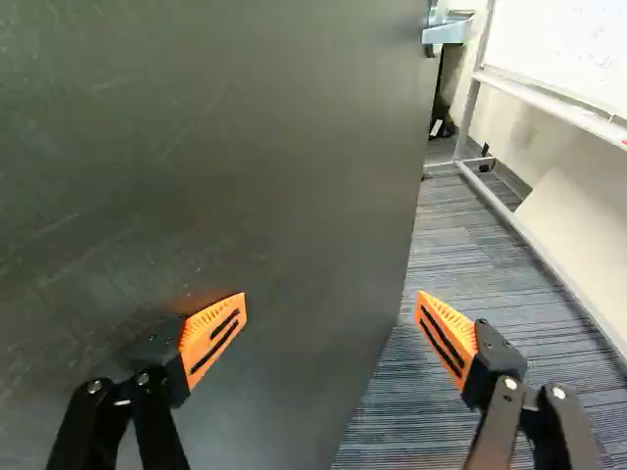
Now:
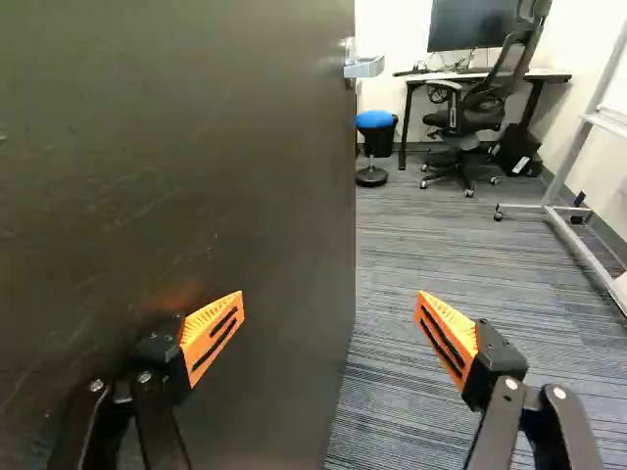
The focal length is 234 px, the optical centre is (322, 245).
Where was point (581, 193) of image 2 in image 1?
[485, 144]
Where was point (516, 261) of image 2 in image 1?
[438, 213]
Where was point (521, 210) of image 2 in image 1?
[438, 168]
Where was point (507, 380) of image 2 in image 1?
on the gripper
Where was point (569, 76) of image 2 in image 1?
[462, 39]
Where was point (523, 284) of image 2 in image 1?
[444, 230]
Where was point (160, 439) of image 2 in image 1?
on the gripper
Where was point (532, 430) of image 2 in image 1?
on the gripper
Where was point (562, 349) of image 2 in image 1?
[478, 276]
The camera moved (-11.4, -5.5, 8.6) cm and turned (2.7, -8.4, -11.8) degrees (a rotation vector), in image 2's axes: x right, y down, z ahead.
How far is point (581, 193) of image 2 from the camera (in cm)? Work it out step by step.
Match in image 1: (485, 144)
Lens distortion: too large to triangulate
Depth by eye: about 157.0 cm
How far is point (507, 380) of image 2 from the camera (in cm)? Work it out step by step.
Match in image 1: it moves with the camera, so can't triangulate
Depth by eye: about 10.6 cm
